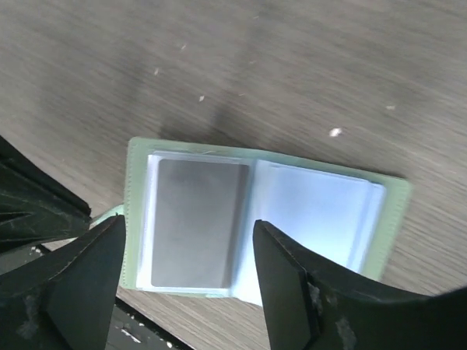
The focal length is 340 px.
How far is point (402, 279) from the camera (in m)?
0.194
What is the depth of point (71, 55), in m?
0.233
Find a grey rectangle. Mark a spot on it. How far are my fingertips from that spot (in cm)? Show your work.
Where the fingertips would meet: pixel (185, 226), depth: about 14.9 cm
Grey rectangle: pixel (201, 187), depth: about 19.7 cm
Ahead = object depth - fingertip depth = 19.7 - 14.9 = 4.8 cm
Right of the fingertips: about 0.8 cm
Down from the fingertips: about -1.7 cm
Distance = sqrt(ahead^2 + right^2 + down^2) = sqrt(4.8^2 + 0.8^2 + (-1.7)^2) = 5.2 cm
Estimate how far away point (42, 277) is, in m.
0.082
